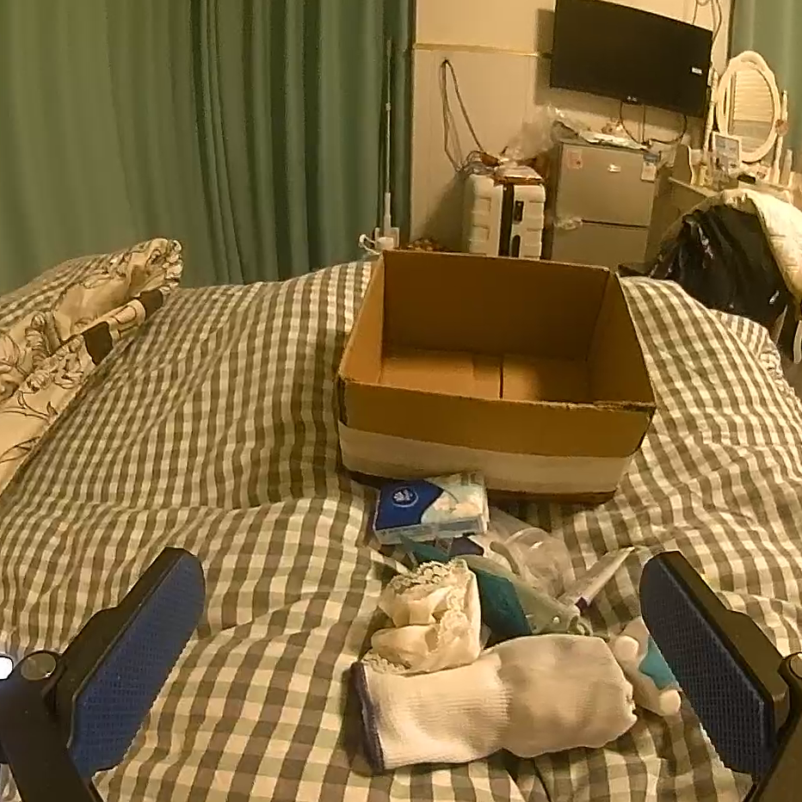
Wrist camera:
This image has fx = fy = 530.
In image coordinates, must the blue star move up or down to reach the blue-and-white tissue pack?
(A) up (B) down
A

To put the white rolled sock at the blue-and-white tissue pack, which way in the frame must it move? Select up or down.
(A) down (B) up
B

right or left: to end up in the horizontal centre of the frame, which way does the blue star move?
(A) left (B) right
A

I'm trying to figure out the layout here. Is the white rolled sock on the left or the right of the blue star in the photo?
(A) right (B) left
B

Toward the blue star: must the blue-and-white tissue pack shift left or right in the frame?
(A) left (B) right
B

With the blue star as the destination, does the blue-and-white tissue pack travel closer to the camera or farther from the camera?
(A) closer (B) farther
A

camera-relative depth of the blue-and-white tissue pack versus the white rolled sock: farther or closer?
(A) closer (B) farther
B

